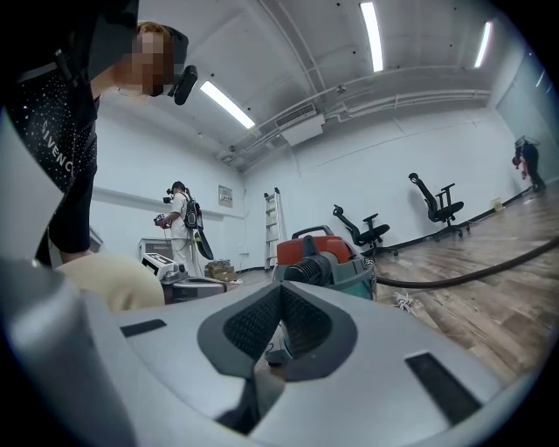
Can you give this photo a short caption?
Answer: Robot gripper in a busy workroom
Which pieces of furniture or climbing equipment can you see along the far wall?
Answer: Office chairs and a stepladder
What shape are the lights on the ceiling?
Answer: They are long, straight, narrow strips.
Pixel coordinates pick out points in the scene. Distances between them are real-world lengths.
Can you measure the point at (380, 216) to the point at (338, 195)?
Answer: 98 cm.
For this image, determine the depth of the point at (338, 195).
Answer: 275 cm.
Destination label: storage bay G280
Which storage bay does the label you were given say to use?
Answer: The label says storage bay G280.
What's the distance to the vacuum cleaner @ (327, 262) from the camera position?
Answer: 29 cm.
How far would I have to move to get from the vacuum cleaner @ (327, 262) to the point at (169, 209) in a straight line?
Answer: 295 cm.
